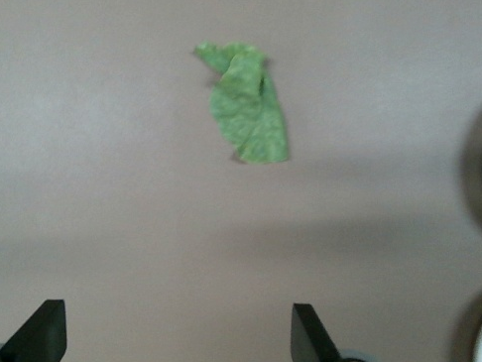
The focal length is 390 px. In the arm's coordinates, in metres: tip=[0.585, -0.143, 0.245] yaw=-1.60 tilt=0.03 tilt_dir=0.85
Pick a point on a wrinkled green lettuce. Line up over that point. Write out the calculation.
Wrinkled green lettuce: at (245, 108)
Spot straight below the gripper: (200, 218)
Gap right in the picture ~ 0.049 m
Gap up in the picture ~ 0.116 m
Picture right, in the arm's axes = (cos(yaw), sin(yaw)) = (cos(-1.60), sin(-1.60)) = (-0.029, -1.000)
Picture up, in the arm's axes = (-sin(yaw), cos(yaw)) = (1.000, -0.029)
Move = gap right * picture right + gap up * picture up = 0.049 * (-0.029, -1.000) + 0.116 * (1.000, -0.029) = (0.115, -0.052) m
Goal = tip + move = (0.585, -0.143) + (0.115, -0.052) = (0.700, -0.195) m
Length of the move = sqrt(0.115**2 + (-0.052)**2) = 0.126 m
Lined up before the move (within 0.02 m)? 0.126 >= 0.02, so no
